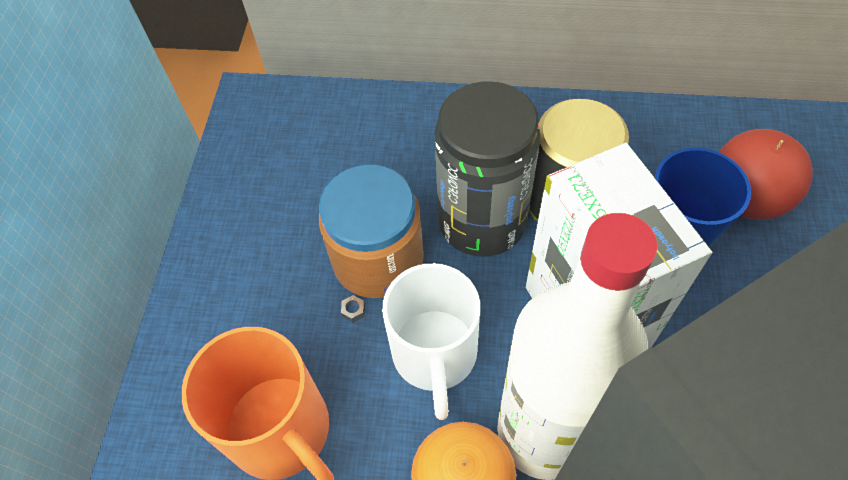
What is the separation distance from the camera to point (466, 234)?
60.9cm

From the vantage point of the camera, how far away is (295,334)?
0.612 meters

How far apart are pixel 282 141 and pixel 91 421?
0.336 meters

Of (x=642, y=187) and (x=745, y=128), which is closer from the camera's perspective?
(x=642, y=187)

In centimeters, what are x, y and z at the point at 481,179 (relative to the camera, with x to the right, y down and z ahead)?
(4.4, -4.6, 53.3)

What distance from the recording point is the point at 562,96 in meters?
0.735

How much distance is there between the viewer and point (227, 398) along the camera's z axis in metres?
0.558

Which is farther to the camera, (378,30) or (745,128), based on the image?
(378,30)

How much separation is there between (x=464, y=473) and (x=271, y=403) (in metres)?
0.183

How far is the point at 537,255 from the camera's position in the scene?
56.1 cm

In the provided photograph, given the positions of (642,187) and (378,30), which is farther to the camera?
(378,30)

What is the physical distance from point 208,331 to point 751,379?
478mm

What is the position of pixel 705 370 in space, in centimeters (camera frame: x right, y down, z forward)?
(10.1, 4.7, 25.3)

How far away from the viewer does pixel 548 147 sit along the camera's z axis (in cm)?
56.7

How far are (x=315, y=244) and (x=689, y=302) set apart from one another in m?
0.339

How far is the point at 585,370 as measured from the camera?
365 millimetres

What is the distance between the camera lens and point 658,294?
46.6 cm
